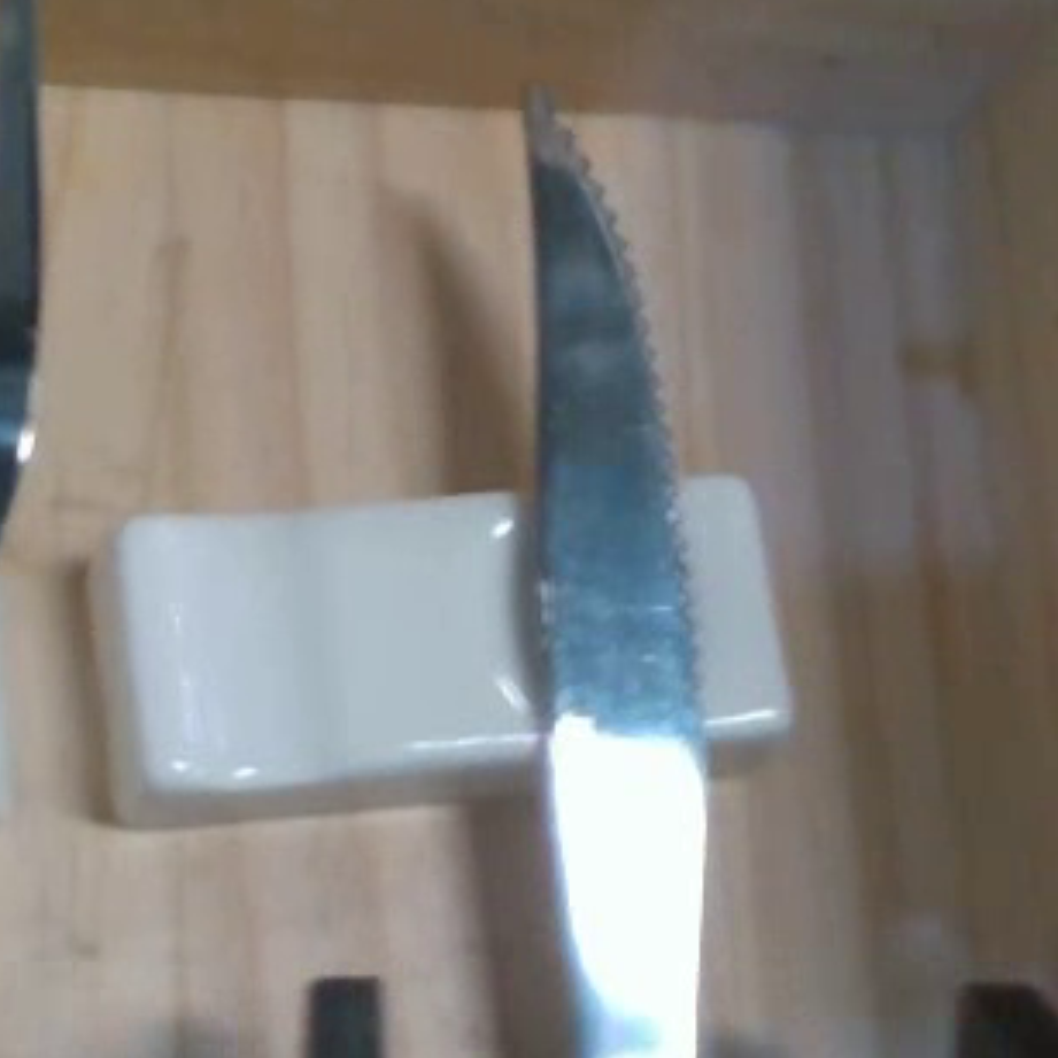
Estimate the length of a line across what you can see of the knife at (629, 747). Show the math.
Real span ≈ 1.7 cm
Opposite edges: (545, 753), (703, 742)
Span in pixels = √((703 − 545)² + (753 − 742)²) = 158 px
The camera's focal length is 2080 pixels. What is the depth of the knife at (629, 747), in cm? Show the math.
Distance = focal length × real span ÷ span in pixels = 2080 × 1.7 ÷ 158 = 22.4 cm
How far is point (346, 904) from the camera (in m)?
0.23
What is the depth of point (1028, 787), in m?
0.24
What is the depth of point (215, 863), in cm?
23.1
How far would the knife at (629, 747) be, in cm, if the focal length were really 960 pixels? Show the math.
Distance = focal length × real span ÷ span in pixels = 960 × 1.7 ÷ 158 = 10.3 cm
